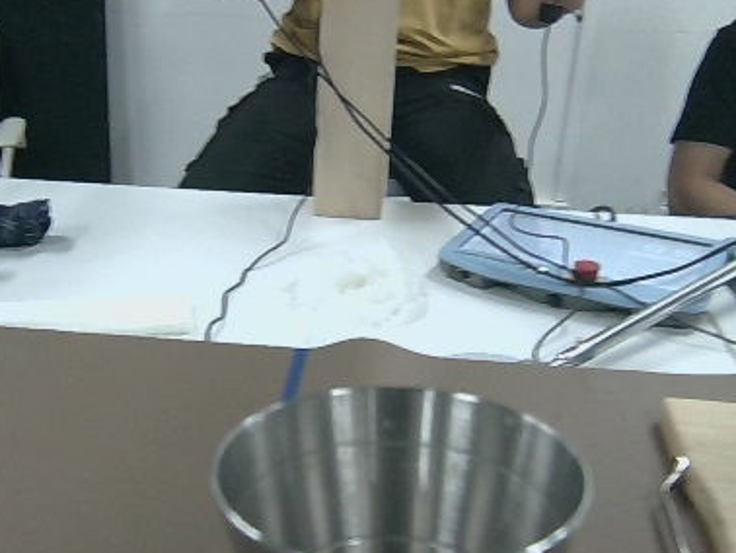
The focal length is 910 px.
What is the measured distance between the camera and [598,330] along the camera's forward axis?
3.080 feet

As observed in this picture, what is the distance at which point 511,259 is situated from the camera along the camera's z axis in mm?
1033

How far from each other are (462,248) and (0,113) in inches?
67.43

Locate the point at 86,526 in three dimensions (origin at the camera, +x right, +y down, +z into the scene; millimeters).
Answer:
(-144, 128, 456)

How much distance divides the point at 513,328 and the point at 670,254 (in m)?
0.256

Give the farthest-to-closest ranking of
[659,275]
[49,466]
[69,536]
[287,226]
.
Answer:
[287,226] > [659,275] > [49,466] > [69,536]

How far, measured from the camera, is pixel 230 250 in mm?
1110

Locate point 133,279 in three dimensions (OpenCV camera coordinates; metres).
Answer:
(-0.266, 0.003, 1.013)

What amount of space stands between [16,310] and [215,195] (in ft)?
1.506

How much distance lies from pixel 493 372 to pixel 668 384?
0.388ft

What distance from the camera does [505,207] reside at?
47.56 inches

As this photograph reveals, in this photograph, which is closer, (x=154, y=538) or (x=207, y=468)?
(x=154, y=538)

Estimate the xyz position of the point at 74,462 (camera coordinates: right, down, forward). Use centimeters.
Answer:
(-16.7, 10.6, 50.7)

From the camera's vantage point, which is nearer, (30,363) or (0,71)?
(30,363)

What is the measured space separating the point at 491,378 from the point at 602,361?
292 millimetres

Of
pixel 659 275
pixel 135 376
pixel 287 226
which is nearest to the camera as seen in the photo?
pixel 135 376

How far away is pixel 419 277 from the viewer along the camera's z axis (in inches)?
41.64

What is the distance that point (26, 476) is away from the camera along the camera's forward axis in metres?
0.493

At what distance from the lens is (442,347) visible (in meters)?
0.893

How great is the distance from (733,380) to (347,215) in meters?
0.685

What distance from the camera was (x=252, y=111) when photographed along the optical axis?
1527 millimetres

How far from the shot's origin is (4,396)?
570mm

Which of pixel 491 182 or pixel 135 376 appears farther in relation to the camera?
pixel 491 182
